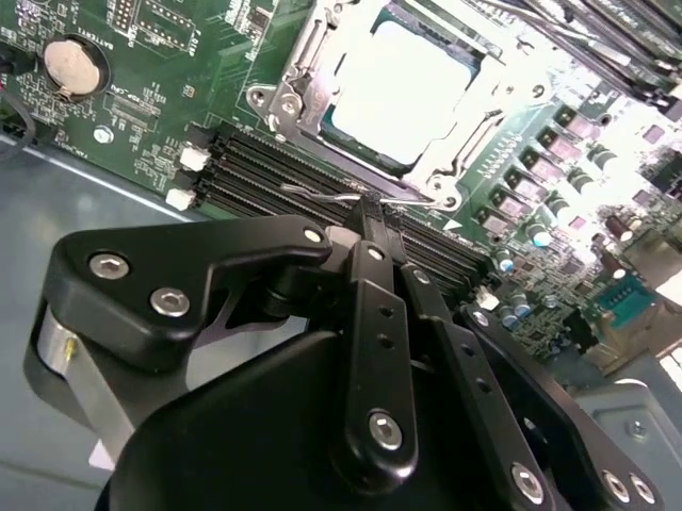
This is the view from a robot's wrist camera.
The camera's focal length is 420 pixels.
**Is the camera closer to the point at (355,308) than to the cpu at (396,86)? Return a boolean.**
true

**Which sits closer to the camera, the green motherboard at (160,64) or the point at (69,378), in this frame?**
the point at (69,378)

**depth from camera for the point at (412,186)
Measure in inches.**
about 7.1 inches

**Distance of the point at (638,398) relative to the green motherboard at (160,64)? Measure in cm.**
about 24.6 centimetres

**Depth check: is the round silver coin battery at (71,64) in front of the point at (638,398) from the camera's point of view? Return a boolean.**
true

